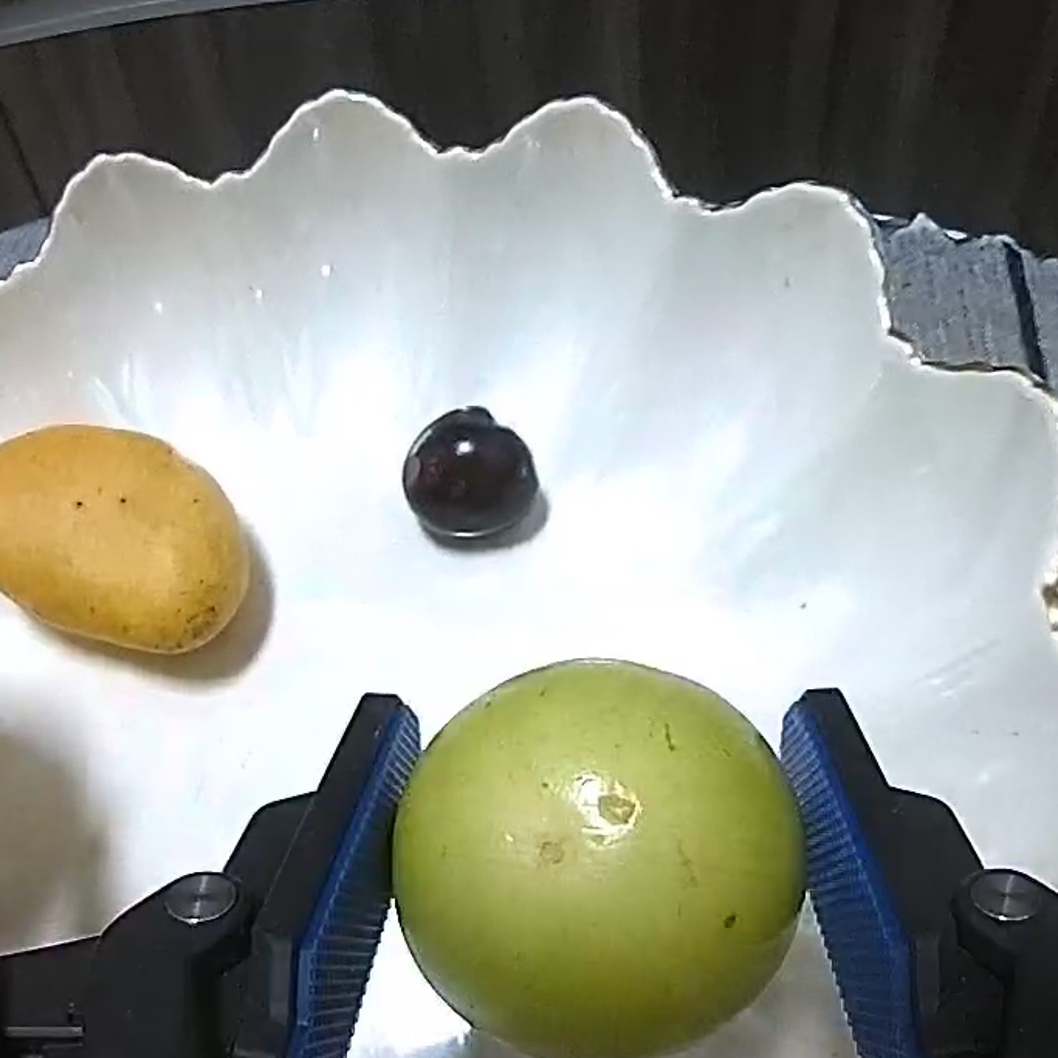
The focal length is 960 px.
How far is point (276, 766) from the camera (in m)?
0.182
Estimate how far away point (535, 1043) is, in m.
0.090
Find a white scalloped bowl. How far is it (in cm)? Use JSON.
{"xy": [973, 389], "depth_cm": 15.8}
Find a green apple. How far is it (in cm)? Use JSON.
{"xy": [600, 863], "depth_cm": 8.7}
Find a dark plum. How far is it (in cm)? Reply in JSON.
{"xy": [470, 473], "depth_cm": 20.1}
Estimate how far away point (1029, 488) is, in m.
0.147
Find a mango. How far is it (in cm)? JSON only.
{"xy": [106, 541], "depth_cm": 17.8}
